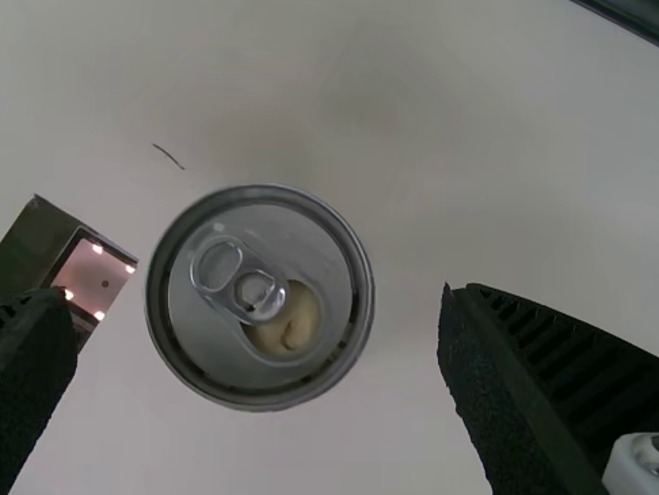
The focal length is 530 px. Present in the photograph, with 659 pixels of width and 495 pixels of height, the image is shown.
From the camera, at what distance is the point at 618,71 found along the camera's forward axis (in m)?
0.306

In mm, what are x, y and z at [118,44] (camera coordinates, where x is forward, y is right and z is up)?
(294, -118, 114)

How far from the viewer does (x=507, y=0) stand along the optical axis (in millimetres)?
310

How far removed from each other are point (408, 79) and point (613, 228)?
0.442ft

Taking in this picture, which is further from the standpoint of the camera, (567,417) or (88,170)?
(88,170)

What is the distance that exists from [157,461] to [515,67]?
283mm

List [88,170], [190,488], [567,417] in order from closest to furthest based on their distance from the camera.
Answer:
[567,417] < [190,488] < [88,170]

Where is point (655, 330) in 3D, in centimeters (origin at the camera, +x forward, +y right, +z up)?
(28.1, 16.7, -4.3)

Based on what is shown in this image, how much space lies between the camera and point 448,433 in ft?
0.872

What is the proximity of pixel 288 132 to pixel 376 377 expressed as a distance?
137mm

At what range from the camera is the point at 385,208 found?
0.934 feet

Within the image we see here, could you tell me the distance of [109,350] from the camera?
264 mm

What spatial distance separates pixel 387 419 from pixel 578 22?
0.243m

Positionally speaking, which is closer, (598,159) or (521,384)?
(521,384)

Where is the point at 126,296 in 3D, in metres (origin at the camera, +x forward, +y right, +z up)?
(0.270, -0.105, -0.025)

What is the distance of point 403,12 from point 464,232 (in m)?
0.129

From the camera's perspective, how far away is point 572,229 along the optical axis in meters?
0.288

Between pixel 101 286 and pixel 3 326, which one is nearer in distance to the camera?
pixel 3 326

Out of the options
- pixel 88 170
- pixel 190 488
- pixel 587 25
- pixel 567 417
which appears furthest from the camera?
pixel 587 25

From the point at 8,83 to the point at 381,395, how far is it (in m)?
0.264

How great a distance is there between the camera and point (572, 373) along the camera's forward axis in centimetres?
8.4

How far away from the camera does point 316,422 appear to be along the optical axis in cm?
26.3

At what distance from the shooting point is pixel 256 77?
0.965 feet
